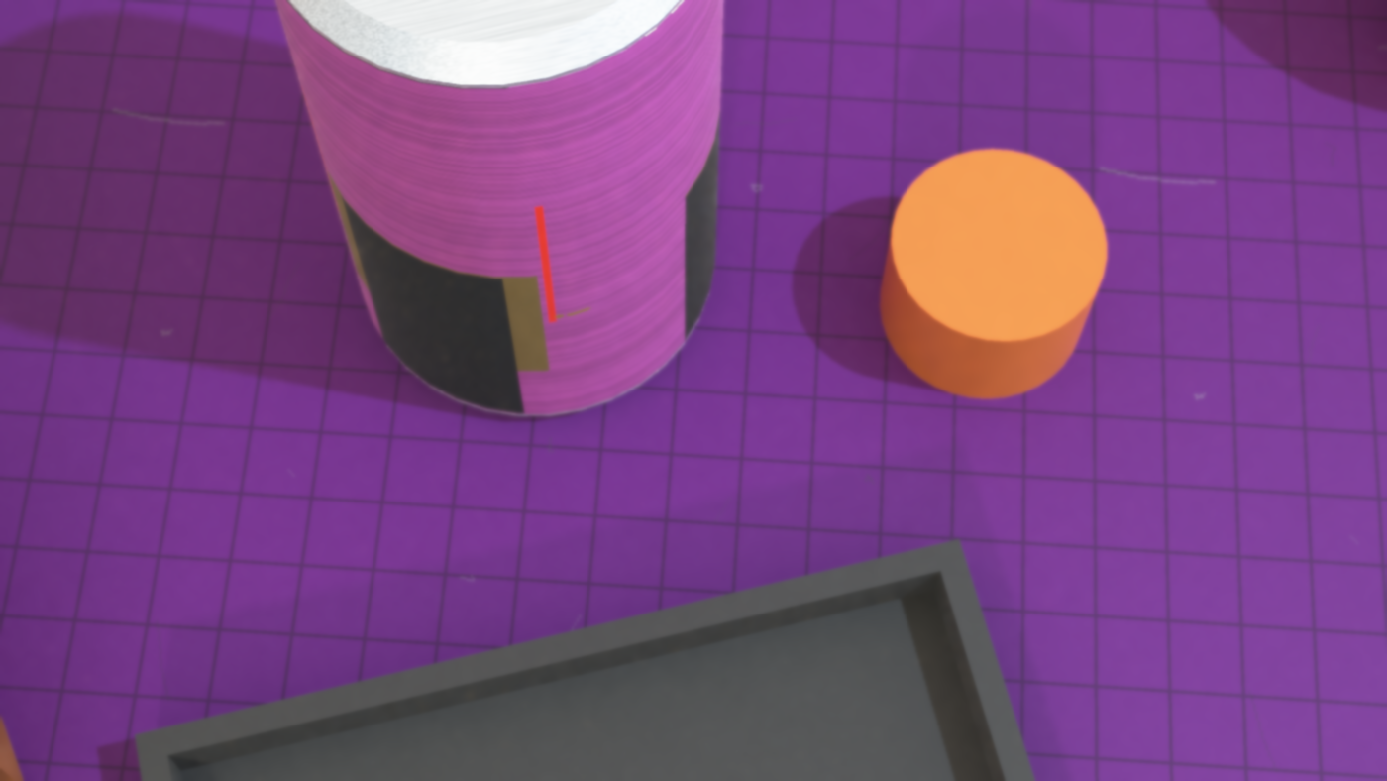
1. Range to the cylinder at (991, 273)?
~39.1cm
2. How far does the camera sit from the spot at pixel (67, 19)?
~44.0cm
3. Estimate depth: the spot at pixel (960, 130).
~43.1cm
4. Estimate the true distance between the spot at pixel (960, 130) and the cylinder at (991, 273).
~5.0cm
5. Please report the distance between the lens and the spot at pixel (370, 752).
~37.9cm
6. Find the depth of the spot at pixel (657, 751).
~37.9cm
7. Looking at this photo, what's the depth of the spot at pixel (821, 607)?
~38.3cm
8. How far is the spot at pixel (67, 19) located from the spot at pixel (370, 752)?
~16.3cm
